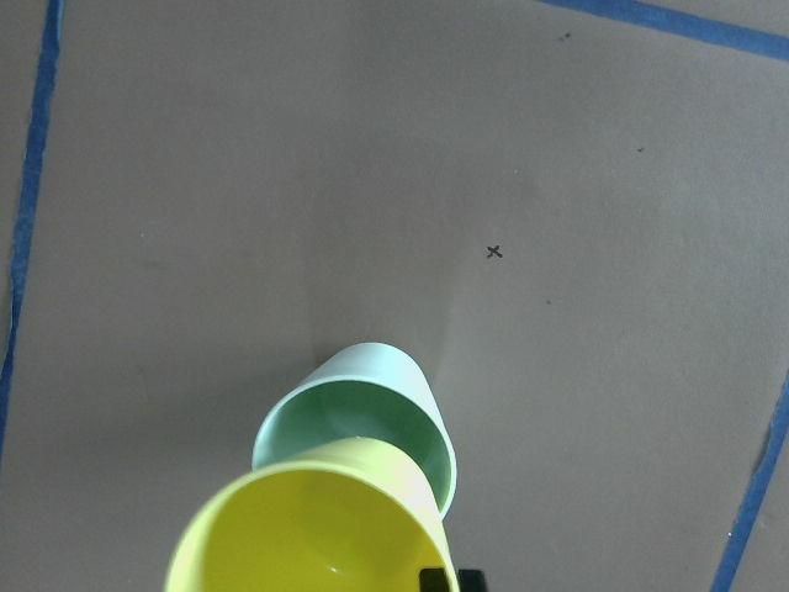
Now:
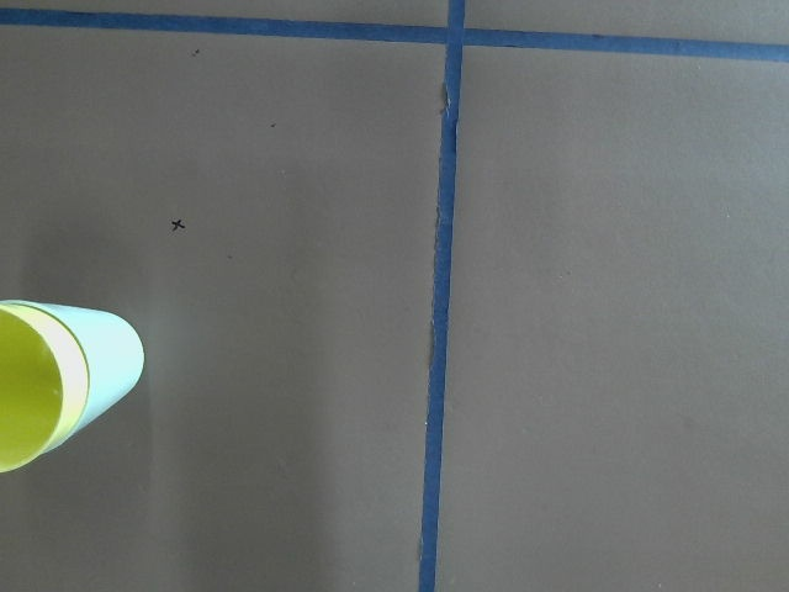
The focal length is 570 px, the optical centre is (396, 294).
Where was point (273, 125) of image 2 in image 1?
[641, 149]
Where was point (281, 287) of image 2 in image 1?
[602, 350]
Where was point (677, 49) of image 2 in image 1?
out of view
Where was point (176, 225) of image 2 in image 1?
[492, 251]
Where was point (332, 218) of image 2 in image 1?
[684, 279]
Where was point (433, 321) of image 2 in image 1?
[771, 422]
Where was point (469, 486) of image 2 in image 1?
out of view
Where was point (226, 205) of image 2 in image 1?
[559, 239]
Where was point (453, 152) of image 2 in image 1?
out of view
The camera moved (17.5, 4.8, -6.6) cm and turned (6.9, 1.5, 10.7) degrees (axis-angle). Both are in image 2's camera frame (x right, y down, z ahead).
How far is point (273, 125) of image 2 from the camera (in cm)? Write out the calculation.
In image 1: (641, 149)
Lens distortion: small
Without the rotation = (641, 149) rotated by (-6.9, -1.5, -10.7) degrees = (594, 181)
Parallax in x = 594 - 273 = 321 px
Pixels from centre = 594 - 396 = 198 px
Depth = (focal length * move right - pixels from centre * move ahead) / parallax = (570 * 17.5 - 198 * (-6.6)) / 321 = (9975 - (-1306.8)) / 321 = 11281.8 / 321 = 35.1 cm
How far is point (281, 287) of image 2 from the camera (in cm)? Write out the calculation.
In image 1: (602, 350)
Lens distortion: small
Without the rotation = (602, 350) rotated by (-6.9, -1.5, -10.7) degrees = (602, 381)
Parallax in x = 602 - 281 = 321 px
Pixels from centre = 602 - 396 = 206 px
Depth = (focal length * move right - pixels from centre * move ahead) / parallax = (570 * 17.5 - 206 * (-6.6)) / 321 = (9975 - (-1359.6)) / 321 = 11334.6 / 321 = 35.3 cm
